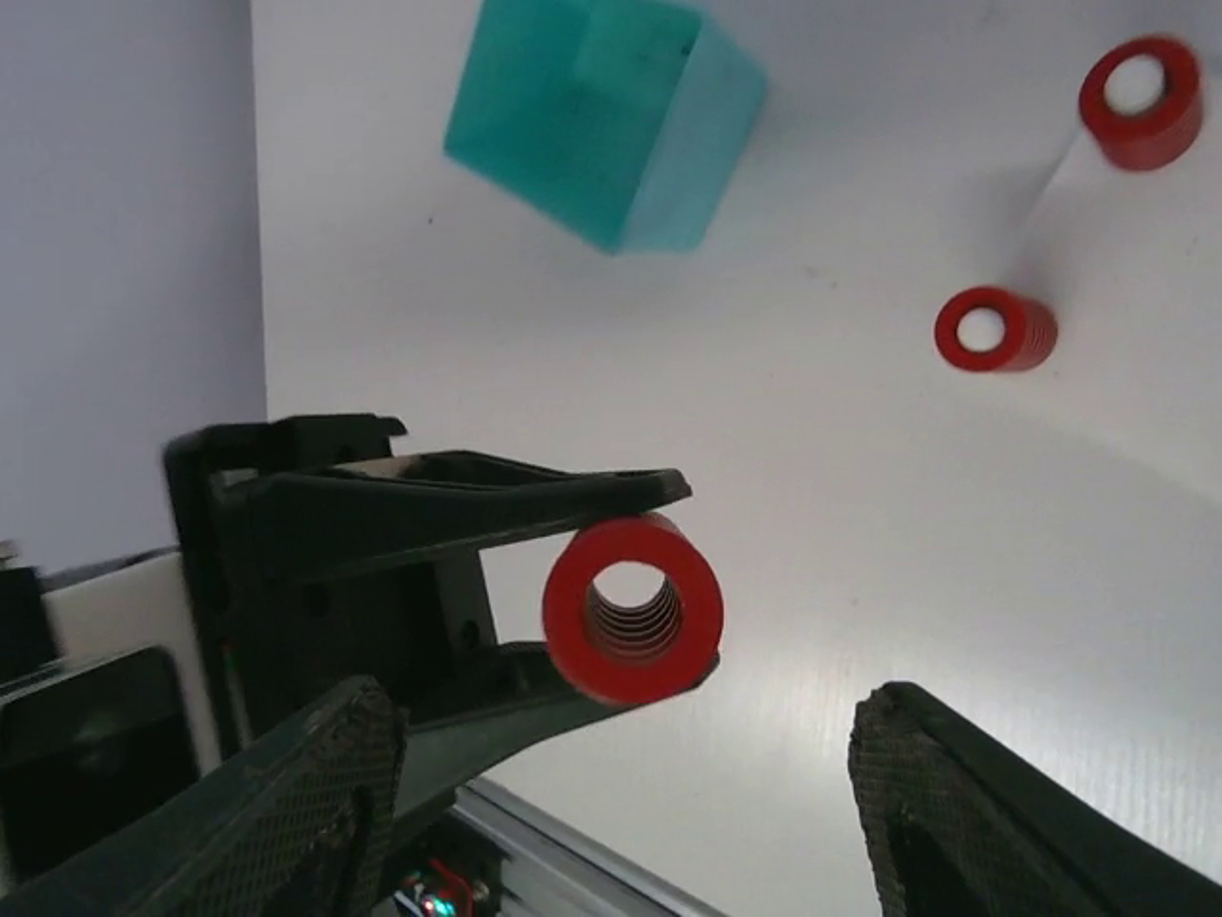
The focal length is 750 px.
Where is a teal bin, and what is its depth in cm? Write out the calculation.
Position in the image: (604, 109)
Edges: (464, 72), (738, 157)
Size in the image = √((738 − 464)² + (157 − 72)²) = 287 px
Physical size ≈ 14.8 cm
Depth = focal length × physical size ÷ size in the image = 750 × 14.8 ÷ 287 = 38.7 cm
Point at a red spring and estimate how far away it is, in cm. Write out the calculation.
Position in the image: (642, 654)
Edges: (610, 521), (654, 699)
Size in the image = √((654 − 610)² + (699 − 521)²) = 183 px
Physical size ≈ 3.2 cm
Depth = focal length × physical size ÷ size in the image = 750 × 3.2 ÷ 183 = 13.1 cm
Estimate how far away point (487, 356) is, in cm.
50.0
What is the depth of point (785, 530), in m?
0.38
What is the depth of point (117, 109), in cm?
63.0
